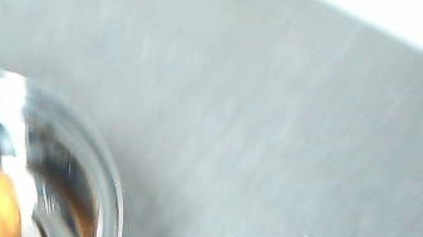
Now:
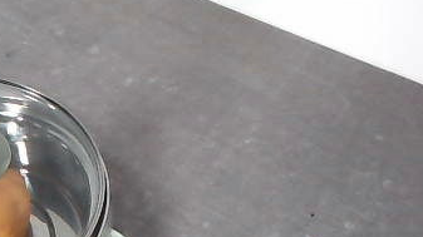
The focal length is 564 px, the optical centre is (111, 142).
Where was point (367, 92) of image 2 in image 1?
[421, 83]
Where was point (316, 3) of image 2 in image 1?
out of view
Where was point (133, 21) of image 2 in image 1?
out of view
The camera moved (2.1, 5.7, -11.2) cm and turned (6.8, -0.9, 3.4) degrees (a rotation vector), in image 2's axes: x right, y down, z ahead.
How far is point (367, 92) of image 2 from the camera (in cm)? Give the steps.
Match in image 1: (421, 83)
Lens distortion: small
Corrected for the turn = (421, 83) rotated by (-6.8, 0.9, -3.4) degrees = (428, 131)
Disparity in x = 428 - 367 = 61 px
Pixels from centre = 428 - 111 = 317 px
Depth = (focal length · move right - pixels from centre · move ahead) / disparity = (564 · 2.1 - 317 · (-11.2)) / 61 = (1184.4 - (-3550.4)) / 61 = 4734.8 / 61 = 77.6 cm
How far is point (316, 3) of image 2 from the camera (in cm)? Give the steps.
Match in image 1: out of view, so can't triangulate
Depth ≈ 79.8 cm
